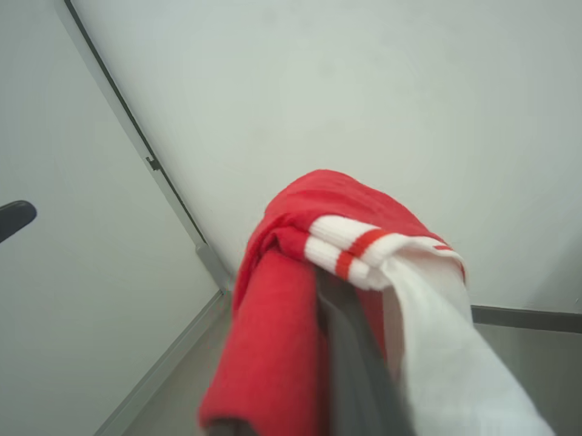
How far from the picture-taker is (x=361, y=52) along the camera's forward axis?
45.3 cm

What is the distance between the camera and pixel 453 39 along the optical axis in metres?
0.382

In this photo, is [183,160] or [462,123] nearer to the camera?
[462,123]

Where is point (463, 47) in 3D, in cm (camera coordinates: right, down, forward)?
(22.8, -22.8, 38.0)

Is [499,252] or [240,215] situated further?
[240,215]

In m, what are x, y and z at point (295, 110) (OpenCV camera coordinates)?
(0.010, -0.198, 0.564)

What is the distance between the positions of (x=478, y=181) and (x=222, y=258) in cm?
74.7

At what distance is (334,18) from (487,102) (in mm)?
255

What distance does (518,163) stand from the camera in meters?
0.408

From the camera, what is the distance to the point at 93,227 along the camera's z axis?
71.0 cm

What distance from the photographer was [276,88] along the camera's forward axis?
56.2 cm

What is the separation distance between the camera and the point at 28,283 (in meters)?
0.609

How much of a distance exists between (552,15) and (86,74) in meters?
0.863

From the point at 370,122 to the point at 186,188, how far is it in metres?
0.558

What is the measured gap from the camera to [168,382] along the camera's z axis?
80.8 centimetres

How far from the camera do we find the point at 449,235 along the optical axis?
20.67 inches

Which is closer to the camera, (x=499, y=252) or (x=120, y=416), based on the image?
(x=499, y=252)
